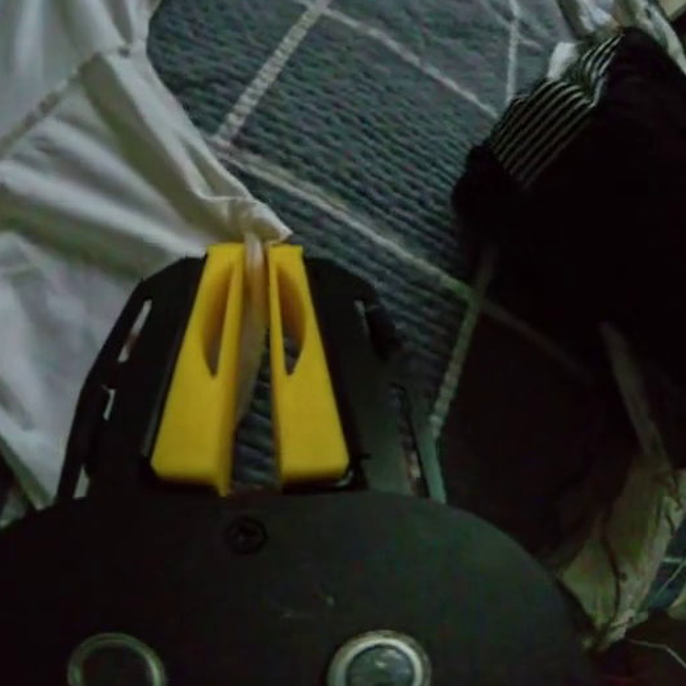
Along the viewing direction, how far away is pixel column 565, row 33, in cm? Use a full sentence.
The distance from the camera to pixel column 565, row 33 is 43.2 cm.
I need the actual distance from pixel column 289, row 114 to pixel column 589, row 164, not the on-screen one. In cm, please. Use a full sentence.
The direct distance between pixel column 289, row 114 and pixel column 589, row 164 works out to 23.4 cm.
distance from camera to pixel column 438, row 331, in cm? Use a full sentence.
The depth of pixel column 438, row 331 is 29.4 cm.
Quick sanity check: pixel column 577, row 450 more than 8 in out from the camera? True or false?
true
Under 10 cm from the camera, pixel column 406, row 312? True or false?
false
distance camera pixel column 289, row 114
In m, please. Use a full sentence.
The camera sees pixel column 289, row 114 at a depth of 0.248 m.
